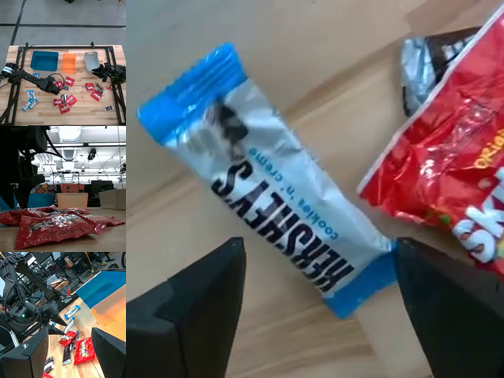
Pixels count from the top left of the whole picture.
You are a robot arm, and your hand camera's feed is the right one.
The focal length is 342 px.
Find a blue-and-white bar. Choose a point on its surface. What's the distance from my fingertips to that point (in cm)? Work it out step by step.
Where the fingertips would meet: pixel (322, 251), depth ≈ 11.0 cm
Blue-and-white bar: pixel (271, 227), depth ≈ 10.1 cm
Ahead = object depth - fingertip depth = 10.1 - 11.0 = -0.9 cm
Right of the fingertips ≈ -1.6 cm
Down from the fingertips ≈ -0.9 cm
Distance = √(ahead² + right² + down²) = √((-0.9)² + (-1.6)² + (-0.9)²) = 2.0 cm
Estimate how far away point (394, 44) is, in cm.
11.8
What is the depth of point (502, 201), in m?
0.098
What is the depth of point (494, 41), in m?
0.100
